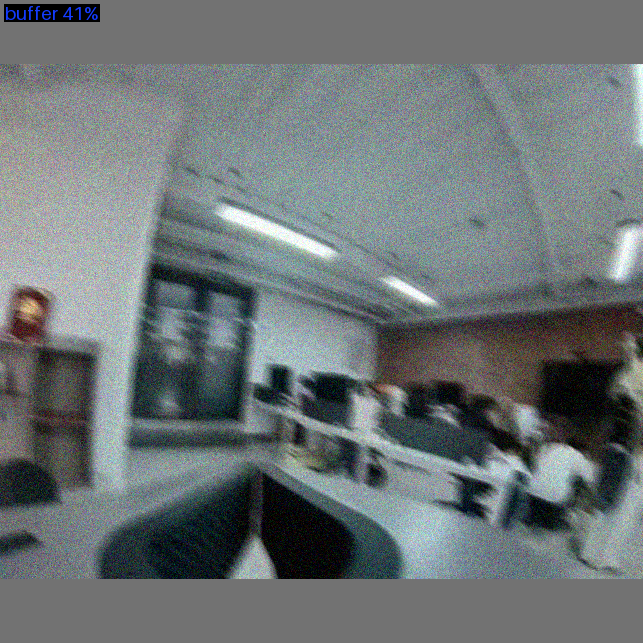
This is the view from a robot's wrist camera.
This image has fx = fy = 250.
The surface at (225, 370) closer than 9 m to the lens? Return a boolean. true
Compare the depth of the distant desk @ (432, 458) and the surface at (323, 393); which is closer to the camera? distant desk @ (432, 458)
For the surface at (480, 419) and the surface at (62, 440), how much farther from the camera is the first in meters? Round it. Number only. 1.4
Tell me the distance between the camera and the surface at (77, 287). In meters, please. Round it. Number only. 0.7
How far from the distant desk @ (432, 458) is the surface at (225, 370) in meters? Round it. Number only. 3.2
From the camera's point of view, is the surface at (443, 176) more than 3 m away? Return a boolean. false
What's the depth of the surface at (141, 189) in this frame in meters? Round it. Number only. 1.0
